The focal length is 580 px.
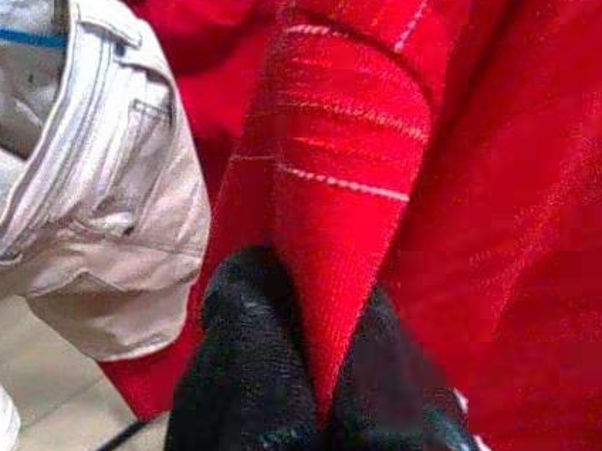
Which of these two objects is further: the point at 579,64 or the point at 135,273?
the point at 135,273

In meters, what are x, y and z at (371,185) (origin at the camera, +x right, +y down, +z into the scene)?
(0.008, -0.005, 0.069)

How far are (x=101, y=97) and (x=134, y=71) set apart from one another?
3.0 cm

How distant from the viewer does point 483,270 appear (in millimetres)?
108

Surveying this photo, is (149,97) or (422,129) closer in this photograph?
(422,129)

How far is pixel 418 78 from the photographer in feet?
0.247

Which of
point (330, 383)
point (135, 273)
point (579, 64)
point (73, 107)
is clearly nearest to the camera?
point (330, 383)

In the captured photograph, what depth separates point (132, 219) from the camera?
0.414m

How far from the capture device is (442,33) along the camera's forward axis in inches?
3.07

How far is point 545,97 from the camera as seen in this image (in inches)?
3.88

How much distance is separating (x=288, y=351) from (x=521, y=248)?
0.062m

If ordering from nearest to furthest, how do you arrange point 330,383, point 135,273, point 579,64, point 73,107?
point 330,383 < point 579,64 < point 73,107 < point 135,273

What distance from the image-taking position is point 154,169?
409 mm

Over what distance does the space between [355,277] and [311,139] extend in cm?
1.7

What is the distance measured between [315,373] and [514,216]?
0.057 metres

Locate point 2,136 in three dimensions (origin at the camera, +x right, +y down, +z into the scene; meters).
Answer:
(-0.244, -0.072, 0.450)

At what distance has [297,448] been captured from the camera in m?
0.058

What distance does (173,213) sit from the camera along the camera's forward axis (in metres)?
0.449

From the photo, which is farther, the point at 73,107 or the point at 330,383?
the point at 73,107

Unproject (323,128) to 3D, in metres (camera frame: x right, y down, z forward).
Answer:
(0.002, -0.011, 0.069)

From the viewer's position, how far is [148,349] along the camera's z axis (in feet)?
2.169

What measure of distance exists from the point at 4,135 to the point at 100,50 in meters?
0.168

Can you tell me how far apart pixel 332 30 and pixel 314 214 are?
0.024 metres
